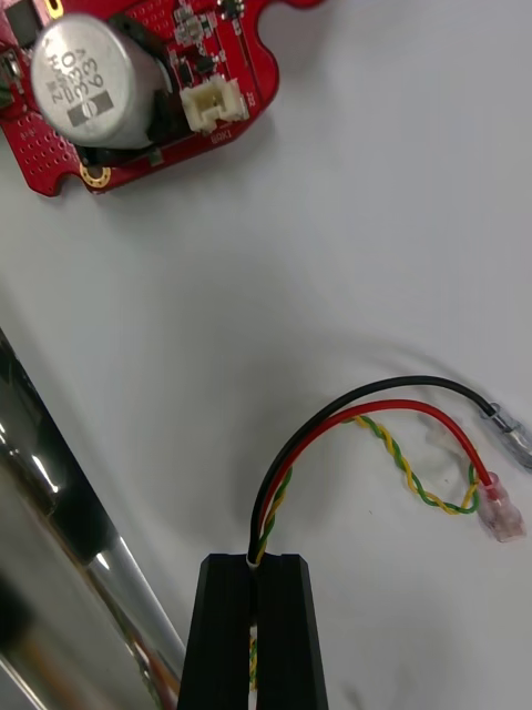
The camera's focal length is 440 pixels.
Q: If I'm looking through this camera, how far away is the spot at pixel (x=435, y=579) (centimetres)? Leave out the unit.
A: 11.7
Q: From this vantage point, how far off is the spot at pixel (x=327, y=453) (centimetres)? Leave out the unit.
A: 10.5
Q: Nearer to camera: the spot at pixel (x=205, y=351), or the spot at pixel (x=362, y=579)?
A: spot at pixel (x=205, y=351)
